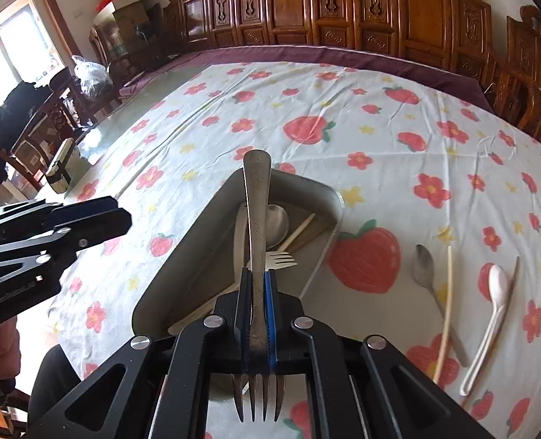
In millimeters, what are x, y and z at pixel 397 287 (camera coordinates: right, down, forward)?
(125, 66, 200)

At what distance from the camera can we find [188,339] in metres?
0.067

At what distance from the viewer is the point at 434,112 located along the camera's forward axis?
1.118 ft

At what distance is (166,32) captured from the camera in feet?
4.166

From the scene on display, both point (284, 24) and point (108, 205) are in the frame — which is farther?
point (284, 24)

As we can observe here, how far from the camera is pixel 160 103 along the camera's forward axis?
54.4cm

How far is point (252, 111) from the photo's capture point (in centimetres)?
40.9

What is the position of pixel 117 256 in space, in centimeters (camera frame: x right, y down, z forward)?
(-21.4, 5.3, 27.5)

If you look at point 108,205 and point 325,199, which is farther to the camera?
point 325,199

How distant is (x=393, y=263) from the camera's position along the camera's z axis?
21.4 centimetres

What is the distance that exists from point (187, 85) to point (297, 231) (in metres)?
0.590

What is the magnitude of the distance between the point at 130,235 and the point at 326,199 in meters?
0.266

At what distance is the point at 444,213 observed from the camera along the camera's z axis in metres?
0.230

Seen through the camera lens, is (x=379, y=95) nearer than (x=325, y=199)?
No

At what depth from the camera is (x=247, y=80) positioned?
507 millimetres

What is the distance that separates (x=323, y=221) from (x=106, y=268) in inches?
11.65

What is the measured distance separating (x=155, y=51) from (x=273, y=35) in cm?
92.1

